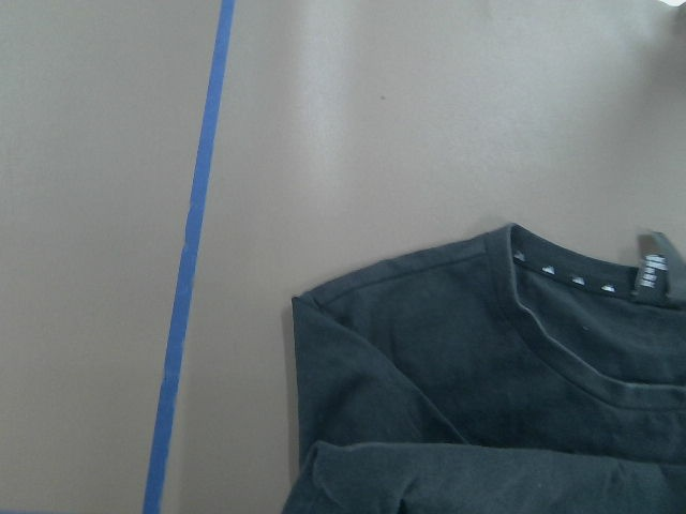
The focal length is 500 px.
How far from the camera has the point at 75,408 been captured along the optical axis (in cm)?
28.8

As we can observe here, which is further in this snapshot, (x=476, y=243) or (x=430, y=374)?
(x=476, y=243)

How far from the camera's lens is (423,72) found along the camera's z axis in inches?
14.50

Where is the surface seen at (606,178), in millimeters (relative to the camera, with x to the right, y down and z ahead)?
(188, -58, 356)

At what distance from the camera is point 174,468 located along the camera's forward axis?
11.13 inches

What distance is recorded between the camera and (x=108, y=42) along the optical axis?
0.36m

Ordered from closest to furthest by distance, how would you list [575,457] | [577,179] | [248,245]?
[575,457], [248,245], [577,179]

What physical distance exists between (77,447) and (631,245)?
37.3 centimetres

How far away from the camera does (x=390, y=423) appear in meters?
0.29

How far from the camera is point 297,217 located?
0.33 metres

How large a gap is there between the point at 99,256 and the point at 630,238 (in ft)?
1.16

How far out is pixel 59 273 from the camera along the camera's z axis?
12.13 inches

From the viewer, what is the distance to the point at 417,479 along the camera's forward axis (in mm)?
245

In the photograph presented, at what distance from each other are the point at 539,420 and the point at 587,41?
291 mm

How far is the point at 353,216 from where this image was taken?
0.33 meters

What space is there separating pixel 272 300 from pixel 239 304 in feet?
0.07

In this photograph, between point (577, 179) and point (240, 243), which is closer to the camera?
point (240, 243)

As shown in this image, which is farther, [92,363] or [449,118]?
[449,118]

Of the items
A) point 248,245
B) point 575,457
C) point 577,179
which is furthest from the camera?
point 577,179

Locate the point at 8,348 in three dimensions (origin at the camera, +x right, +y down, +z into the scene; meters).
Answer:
(-0.199, 0.053, 0.294)

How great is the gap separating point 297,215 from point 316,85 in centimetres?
10.2

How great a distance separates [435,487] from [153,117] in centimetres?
29.1

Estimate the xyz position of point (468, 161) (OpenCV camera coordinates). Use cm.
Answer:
(8.8, -7.0, 35.1)
